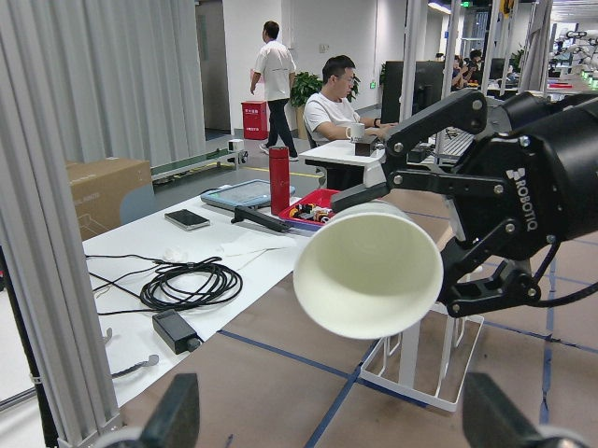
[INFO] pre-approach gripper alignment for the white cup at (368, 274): 2.7 centimetres to the right / 1.6 centimetres up
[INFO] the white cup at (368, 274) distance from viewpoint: 26.0 centimetres
